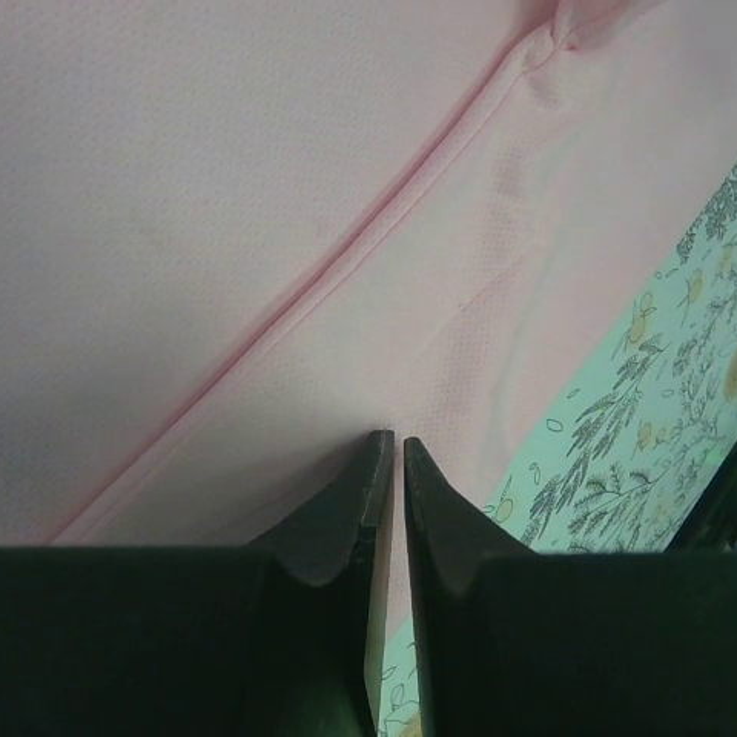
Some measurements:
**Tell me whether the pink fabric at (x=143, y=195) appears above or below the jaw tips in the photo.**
above

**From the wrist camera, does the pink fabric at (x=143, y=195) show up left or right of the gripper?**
left

